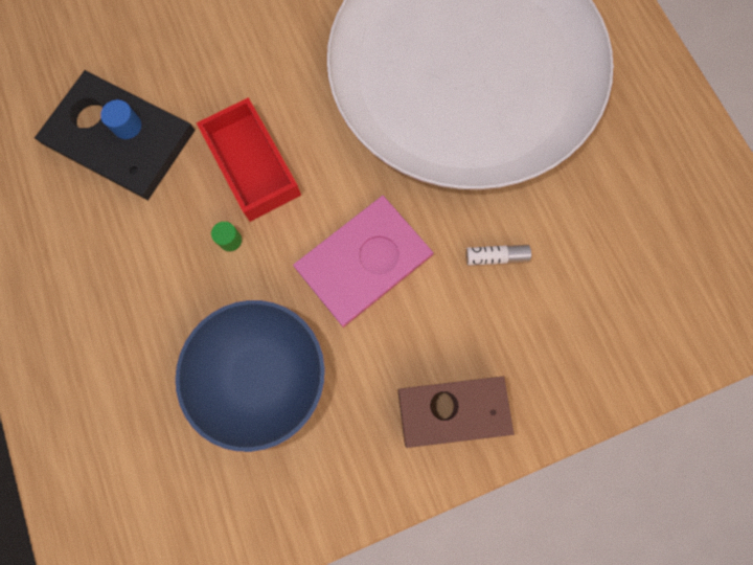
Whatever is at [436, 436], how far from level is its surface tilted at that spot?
0°
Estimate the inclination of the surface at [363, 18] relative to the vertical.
66°
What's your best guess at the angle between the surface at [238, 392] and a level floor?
0°
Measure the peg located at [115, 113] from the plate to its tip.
0.02m
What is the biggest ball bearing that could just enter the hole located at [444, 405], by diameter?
0.02m
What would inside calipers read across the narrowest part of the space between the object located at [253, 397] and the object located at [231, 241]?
0.05m
